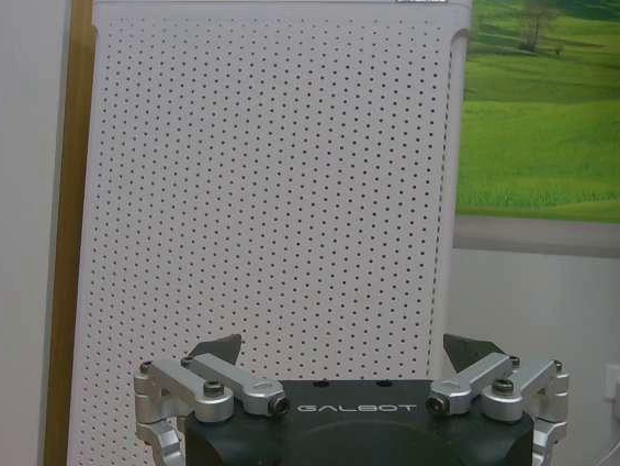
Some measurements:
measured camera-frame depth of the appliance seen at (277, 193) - 0.60 m
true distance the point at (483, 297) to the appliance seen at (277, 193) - 0.69 m
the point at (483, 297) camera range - 1.06 m
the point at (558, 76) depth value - 1.04 m
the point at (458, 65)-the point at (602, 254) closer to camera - The point at (458, 65)
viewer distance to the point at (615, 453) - 1.00 m
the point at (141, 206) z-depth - 0.63 m
